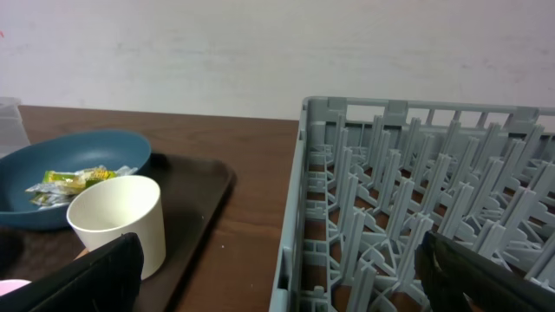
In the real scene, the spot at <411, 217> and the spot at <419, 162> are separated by 10.6 centimeters, point to point.
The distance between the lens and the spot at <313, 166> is 43.8 centimeters.
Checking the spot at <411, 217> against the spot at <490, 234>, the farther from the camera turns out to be the spot at <411, 217>.
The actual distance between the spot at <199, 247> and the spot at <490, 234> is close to 27.2 centimeters.
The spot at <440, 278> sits 8.3 centimeters from the camera.
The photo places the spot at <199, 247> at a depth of 31.3 centimeters.
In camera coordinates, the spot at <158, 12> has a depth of 54.0 centimeters.
